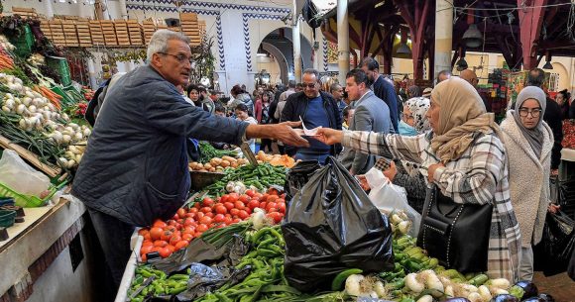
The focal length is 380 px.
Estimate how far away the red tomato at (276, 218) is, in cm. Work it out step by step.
Endpoints: (266, 217), (283, 217)
Actual span ~ 12.0 cm
Span in pixels = 283 - 266 = 17 px
Distance = focal length * actual span / span in pixels = 380 * 12.0 / 17 = 268.2 cm
